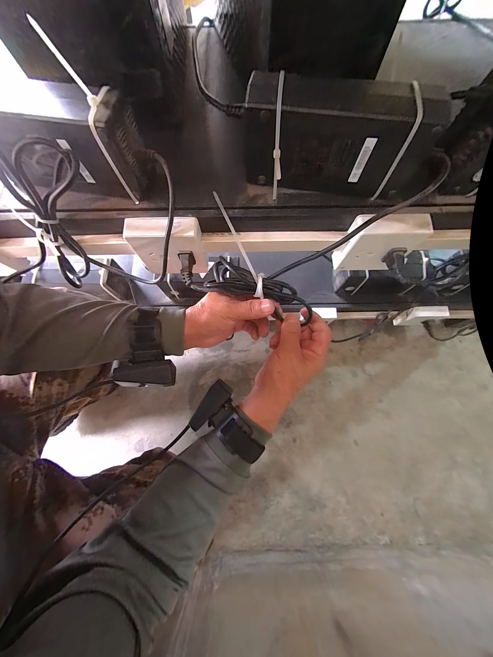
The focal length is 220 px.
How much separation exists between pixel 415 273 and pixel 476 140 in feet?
0.964

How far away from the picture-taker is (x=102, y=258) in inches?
18.87

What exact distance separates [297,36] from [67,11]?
8.87 inches

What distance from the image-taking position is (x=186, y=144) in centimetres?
31.0

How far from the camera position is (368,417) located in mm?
640

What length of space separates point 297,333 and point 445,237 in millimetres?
223

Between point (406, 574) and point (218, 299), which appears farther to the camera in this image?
point (406, 574)

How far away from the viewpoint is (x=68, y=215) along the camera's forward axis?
260 mm

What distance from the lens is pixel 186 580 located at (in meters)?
0.220

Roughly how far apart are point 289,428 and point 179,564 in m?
0.455

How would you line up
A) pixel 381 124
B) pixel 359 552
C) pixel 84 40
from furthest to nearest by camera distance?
pixel 359 552 → pixel 84 40 → pixel 381 124

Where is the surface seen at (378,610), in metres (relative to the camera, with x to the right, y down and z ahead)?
(0.235, 0.504, 0.394)

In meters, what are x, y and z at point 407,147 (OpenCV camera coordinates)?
(0.152, -0.171, 0.208)

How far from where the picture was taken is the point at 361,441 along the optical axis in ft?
2.036

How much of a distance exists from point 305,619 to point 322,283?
644 millimetres

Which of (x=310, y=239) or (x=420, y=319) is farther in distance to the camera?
(x=420, y=319)

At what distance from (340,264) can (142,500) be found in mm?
396

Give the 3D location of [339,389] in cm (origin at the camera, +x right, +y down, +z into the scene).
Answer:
(27.8, 18.1, 65.9)

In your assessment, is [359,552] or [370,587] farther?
[359,552]

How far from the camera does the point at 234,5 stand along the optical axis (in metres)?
0.282

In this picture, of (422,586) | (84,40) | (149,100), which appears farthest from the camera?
(422,586)

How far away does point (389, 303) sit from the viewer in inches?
21.53

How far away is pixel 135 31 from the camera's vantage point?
219mm
